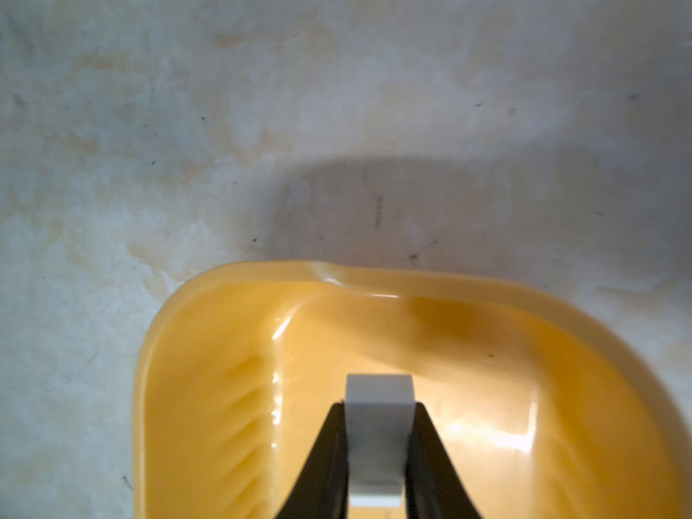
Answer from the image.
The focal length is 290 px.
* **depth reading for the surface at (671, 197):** 10.4 cm.
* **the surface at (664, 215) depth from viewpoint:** 10.5 cm.
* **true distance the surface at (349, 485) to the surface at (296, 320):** 7.8 cm.
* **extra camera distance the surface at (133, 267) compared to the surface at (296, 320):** 3.9 cm.
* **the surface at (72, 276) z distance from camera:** 20.4 cm.
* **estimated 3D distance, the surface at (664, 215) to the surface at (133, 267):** 26.7 cm.
